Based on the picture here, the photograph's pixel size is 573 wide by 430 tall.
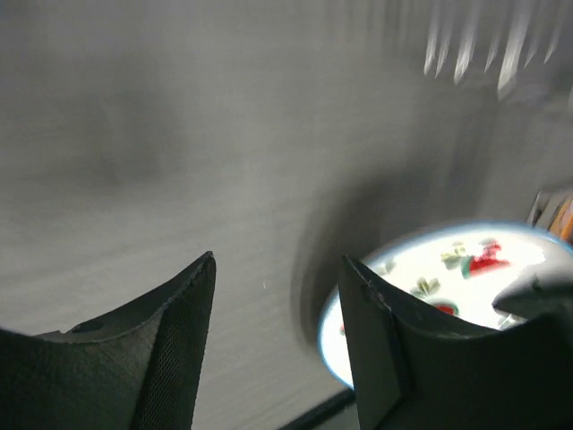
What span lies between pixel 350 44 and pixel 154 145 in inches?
4.91

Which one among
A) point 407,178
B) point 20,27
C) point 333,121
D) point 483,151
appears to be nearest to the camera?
point 20,27

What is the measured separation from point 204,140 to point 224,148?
1.2 centimetres

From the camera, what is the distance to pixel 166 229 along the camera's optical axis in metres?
0.185

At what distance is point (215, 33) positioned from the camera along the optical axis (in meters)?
0.159

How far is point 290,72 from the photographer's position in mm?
188

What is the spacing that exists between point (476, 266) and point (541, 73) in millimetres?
213

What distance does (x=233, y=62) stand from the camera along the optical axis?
6.63 inches

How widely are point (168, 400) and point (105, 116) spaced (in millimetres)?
118

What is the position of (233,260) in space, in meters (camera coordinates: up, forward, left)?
(-0.027, 0.218, 0.034)

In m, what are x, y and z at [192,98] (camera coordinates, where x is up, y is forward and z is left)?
(0.056, 0.165, 0.045)

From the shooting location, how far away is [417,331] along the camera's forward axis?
2.65 inches

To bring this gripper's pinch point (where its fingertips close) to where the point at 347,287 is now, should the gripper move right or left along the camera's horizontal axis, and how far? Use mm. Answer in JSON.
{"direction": "right", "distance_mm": 25}

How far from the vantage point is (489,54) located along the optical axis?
0.917ft

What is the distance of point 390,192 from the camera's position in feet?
0.921

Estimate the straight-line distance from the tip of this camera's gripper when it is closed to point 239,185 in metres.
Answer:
0.066

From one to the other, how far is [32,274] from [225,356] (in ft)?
0.455

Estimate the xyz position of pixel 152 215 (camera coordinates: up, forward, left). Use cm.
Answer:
(0.1, 17.7, 6.8)

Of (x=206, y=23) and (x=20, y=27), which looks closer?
(x=20, y=27)

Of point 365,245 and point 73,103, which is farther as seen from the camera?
point 365,245

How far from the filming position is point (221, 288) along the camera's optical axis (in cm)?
22.2

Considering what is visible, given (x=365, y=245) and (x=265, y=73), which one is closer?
(x=265, y=73)

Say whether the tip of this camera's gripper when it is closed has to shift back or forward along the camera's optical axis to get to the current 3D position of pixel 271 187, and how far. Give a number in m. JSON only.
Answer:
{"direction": "forward", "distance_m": 0.063}

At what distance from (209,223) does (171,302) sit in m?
0.110

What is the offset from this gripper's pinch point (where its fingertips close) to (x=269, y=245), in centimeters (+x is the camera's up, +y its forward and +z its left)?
(0.0, 8.1, 0.8)

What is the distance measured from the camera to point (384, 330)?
8.5 cm

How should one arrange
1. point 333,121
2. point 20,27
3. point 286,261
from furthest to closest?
point 286,261 > point 333,121 > point 20,27
